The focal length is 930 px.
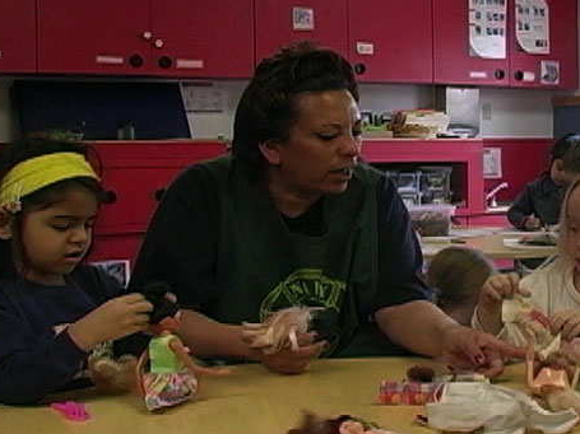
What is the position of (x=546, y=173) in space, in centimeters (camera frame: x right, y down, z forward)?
(137, -23, 492)

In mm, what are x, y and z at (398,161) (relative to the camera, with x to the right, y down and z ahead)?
(599, -310, 5104)

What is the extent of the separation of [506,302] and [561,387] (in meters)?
0.32

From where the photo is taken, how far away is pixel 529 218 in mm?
4428

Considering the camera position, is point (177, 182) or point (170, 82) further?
point (170, 82)

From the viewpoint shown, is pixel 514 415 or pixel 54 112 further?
pixel 54 112

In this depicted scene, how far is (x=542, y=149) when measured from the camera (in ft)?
20.7

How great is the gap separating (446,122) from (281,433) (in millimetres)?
4404

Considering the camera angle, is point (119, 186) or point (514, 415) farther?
point (119, 186)

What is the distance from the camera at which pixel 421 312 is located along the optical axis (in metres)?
1.73

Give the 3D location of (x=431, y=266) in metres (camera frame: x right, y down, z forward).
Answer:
(0.42, 0.15, 2.71)

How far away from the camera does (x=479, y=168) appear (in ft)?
18.0

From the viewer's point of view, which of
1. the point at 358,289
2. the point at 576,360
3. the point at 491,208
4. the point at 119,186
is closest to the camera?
the point at 576,360

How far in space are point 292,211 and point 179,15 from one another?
2972 mm

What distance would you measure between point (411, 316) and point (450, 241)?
1980mm

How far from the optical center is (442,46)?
5.59 m

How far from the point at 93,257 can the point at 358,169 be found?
2.44 m

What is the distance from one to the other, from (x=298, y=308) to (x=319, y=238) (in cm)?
19

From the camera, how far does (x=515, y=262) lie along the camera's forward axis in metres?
3.96

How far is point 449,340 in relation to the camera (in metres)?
1.56

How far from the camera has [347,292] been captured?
5.84 ft

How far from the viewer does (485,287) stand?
1697mm

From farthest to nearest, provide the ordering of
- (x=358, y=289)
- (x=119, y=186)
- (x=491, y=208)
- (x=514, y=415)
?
(x=491, y=208)
(x=119, y=186)
(x=358, y=289)
(x=514, y=415)
